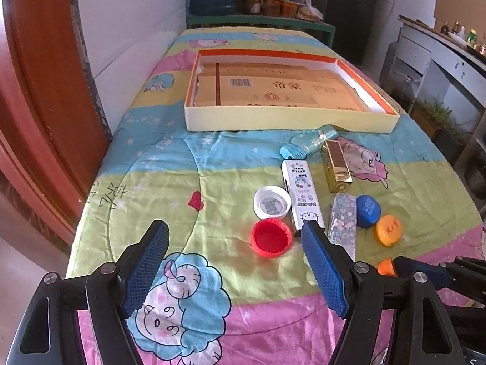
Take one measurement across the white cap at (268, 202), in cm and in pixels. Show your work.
Actual size ≈ 3.2 cm
Opposite edges: (253, 202), (290, 202)
Apparent size = 290 − 253 = 37 px
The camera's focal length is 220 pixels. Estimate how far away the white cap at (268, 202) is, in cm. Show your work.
Distance from the camera = focal length × actual size / apparent size = 220 × 3.2 / 37 = 19.0 cm
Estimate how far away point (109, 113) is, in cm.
24.5
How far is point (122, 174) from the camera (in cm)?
20.6
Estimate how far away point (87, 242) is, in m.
0.150
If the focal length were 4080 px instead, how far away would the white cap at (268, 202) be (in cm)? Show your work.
Distance from the camera = focal length × actual size / apparent size = 4080 × 3.2 / 37 = 352.9 cm
